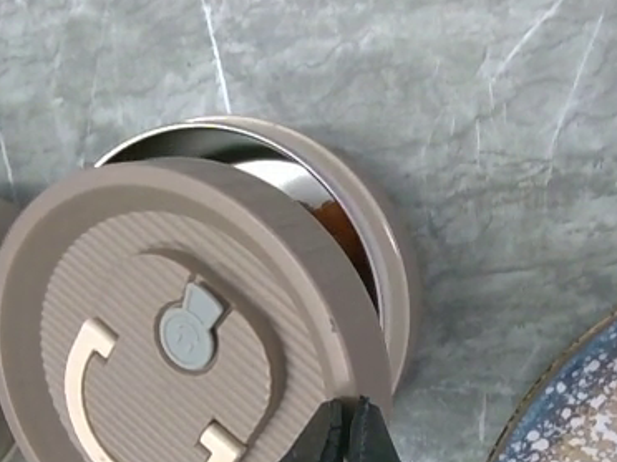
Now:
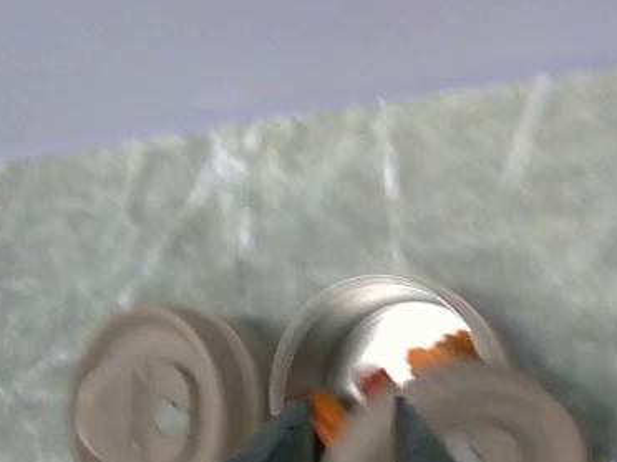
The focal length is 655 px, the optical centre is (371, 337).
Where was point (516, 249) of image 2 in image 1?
[404, 63]
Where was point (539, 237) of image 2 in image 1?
[438, 43]
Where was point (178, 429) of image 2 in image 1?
out of view
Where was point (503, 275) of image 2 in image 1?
[386, 106]
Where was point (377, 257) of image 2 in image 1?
[193, 84]
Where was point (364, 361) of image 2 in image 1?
hidden
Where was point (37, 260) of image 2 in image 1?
out of view
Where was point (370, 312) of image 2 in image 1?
hidden
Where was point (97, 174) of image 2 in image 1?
out of view
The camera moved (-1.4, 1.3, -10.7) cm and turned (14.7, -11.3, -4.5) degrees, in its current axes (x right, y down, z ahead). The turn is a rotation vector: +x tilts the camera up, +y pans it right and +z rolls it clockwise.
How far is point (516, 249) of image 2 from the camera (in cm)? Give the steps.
Same point in image 1: (404, 63)
Lens distortion: small
With the camera's turn undone = (404, 63) rotated by (-14.7, 11.3, 4.5) degrees = (545, 248)
Disparity in x = 545 − 516 = 29 px
Pixels from centre = 545 − 371 = 174 px
Depth = (focal length × move right − pixels from centre × move ahead) / disparity = (655 × (-1.4) − 174 × (-10.7)) / 29 = (-917 − (-1861.8)) / 29 = 944.8 / 29 = 32.6 cm
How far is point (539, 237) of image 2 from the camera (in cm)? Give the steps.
Same point in image 1: (438, 43)
Lens distortion: small
With the camera's turn undone = (438, 43) rotated by (-14.7, 11.3, 4.5) degrees = (579, 231)
Disparity in x = 579 − 539 = 40 px
Pixels from centre = 579 − 371 = 208 px
Depth = (focal length × move right − pixels from centre × move ahead) / disparity = (655 × (-1.4) − 208 × (-10.7)) / 40 = (-917 − (-2225.6)) / 40 = 1308.6 / 40 = 32.7 cm
